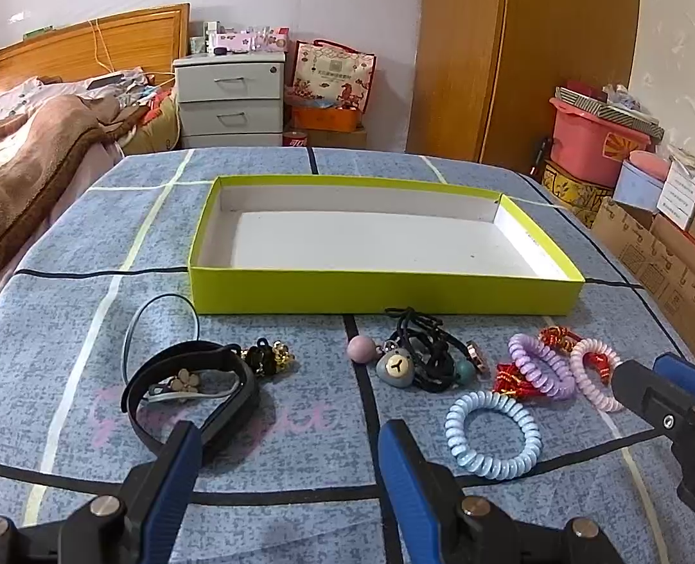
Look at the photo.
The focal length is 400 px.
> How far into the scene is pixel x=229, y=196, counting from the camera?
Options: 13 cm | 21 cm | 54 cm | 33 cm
33 cm
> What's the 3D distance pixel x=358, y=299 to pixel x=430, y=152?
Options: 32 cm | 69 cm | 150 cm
150 cm
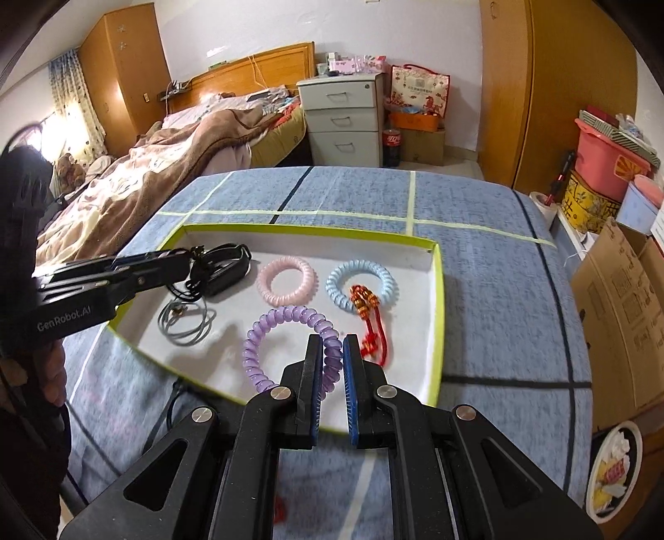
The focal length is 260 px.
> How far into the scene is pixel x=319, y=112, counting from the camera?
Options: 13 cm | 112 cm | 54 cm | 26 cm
112 cm
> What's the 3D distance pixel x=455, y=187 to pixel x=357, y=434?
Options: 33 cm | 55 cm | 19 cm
33 cm
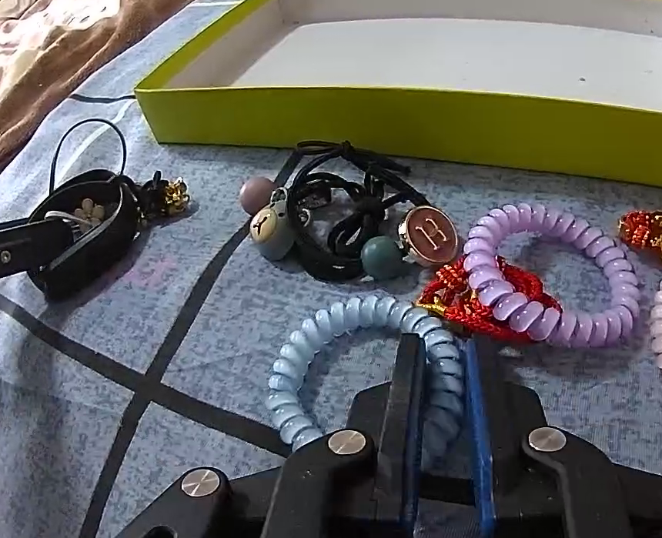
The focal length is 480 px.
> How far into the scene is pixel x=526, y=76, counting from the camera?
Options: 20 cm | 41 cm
20 cm
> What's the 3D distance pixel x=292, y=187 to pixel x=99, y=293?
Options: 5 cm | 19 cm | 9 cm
9 cm
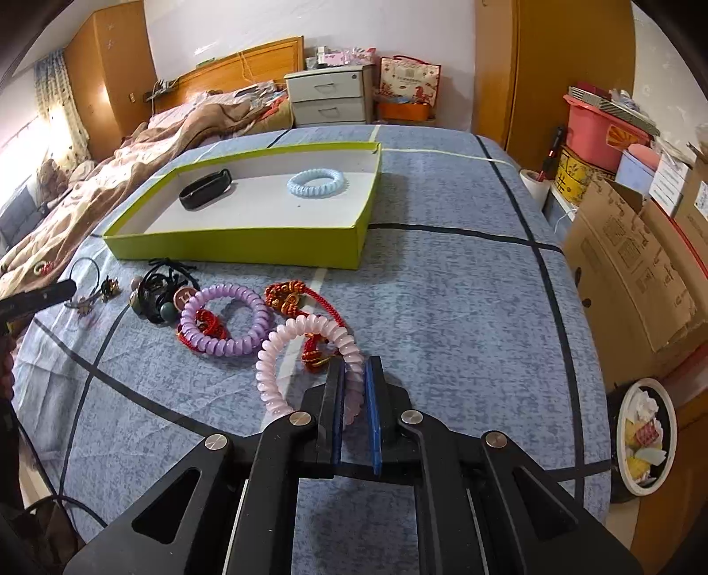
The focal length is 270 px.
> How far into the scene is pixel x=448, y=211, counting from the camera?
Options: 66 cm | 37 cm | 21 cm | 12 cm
21 cm
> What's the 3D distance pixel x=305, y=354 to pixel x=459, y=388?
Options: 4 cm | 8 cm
8 cm
